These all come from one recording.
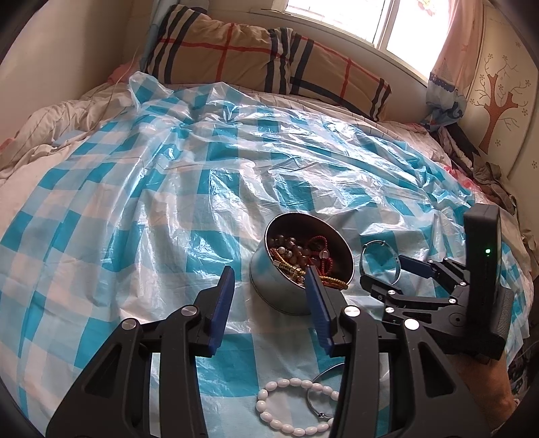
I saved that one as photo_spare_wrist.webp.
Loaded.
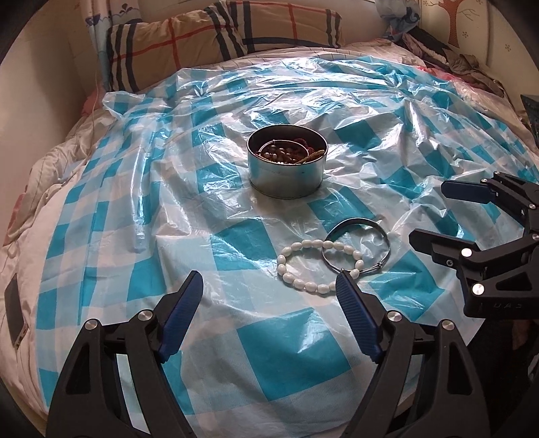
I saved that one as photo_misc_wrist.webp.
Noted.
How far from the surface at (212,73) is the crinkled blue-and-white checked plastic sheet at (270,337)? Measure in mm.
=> approx. 790 millimetres
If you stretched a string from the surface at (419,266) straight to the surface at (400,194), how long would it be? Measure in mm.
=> approx. 99 millimetres
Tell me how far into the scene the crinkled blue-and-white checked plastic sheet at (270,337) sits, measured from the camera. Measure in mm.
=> approx. 118 millimetres
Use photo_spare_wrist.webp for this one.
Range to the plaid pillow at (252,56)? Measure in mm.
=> approx. 645 millimetres
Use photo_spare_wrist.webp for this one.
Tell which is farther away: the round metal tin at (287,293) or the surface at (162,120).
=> the surface at (162,120)
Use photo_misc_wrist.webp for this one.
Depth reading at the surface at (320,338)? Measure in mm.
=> approx. 113 millimetres
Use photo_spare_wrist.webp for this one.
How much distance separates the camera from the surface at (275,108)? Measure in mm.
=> approx. 647 millimetres
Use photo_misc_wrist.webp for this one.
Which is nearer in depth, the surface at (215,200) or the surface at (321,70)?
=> the surface at (215,200)
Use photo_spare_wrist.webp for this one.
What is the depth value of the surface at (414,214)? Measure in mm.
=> approx. 337 millimetres
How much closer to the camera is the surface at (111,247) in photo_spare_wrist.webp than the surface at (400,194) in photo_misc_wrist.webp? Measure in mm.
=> 35 millimetres
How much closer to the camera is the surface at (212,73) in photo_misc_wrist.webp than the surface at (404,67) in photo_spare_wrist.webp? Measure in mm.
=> 203 millimetres
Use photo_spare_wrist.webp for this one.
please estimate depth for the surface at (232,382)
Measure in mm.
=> approx. 121 millimetres
